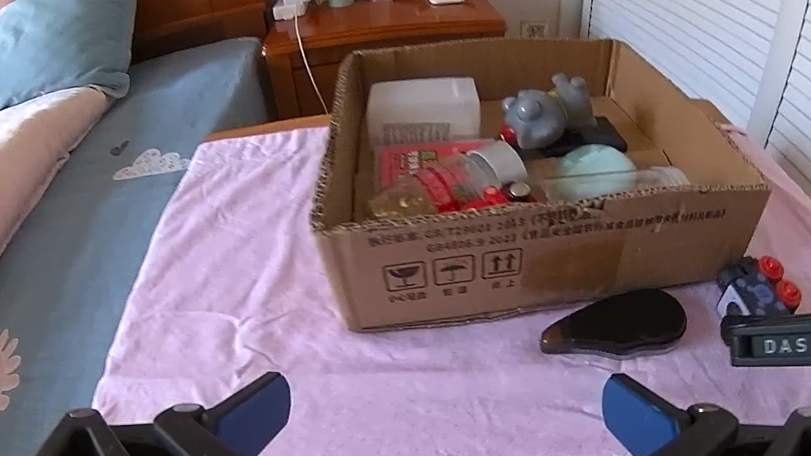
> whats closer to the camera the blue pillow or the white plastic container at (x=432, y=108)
The white plastic container
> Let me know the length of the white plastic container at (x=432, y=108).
0.082 meters
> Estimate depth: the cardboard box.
0.234 meters
